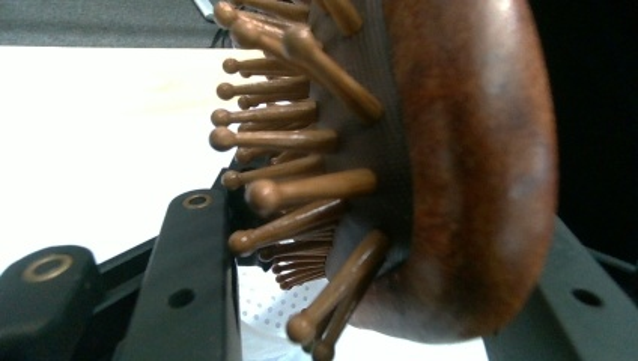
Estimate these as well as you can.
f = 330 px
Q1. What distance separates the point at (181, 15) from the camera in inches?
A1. 56.0 in

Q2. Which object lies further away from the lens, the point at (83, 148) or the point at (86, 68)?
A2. the point at (86, 68)

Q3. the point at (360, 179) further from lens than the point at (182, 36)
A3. no

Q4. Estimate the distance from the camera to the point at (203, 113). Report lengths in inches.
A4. 11.9 in

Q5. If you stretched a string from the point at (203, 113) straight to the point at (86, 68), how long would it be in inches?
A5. 4.1 in

